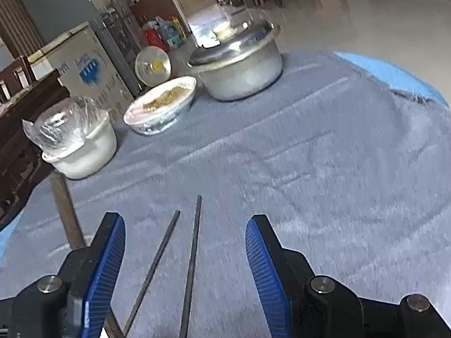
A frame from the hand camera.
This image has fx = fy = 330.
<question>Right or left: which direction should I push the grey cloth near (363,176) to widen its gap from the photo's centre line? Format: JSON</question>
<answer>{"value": "right"}</answer>
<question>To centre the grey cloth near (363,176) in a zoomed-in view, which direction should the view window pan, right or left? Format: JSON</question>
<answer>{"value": "right"}</answer>
